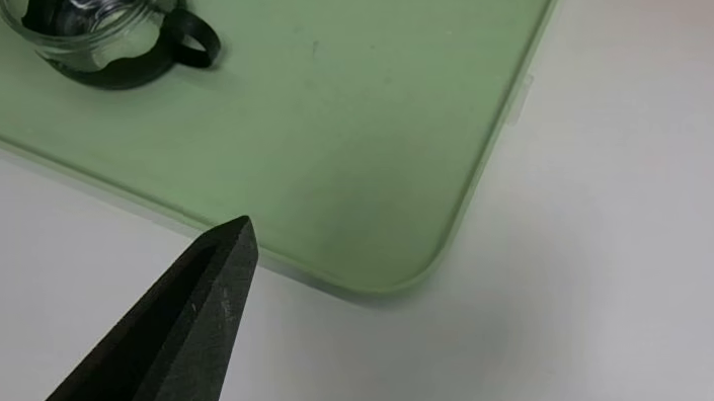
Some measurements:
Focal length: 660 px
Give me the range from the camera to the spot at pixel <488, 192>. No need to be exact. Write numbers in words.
Thirty-one centimetres
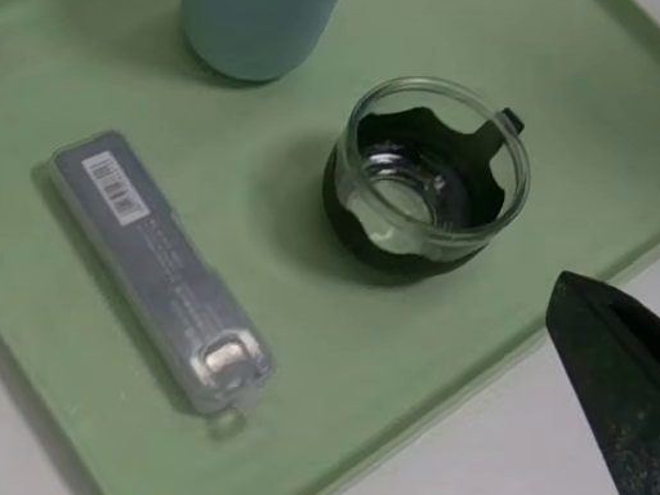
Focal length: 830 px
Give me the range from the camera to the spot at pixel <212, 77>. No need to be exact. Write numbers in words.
Thirty-nine centimetres
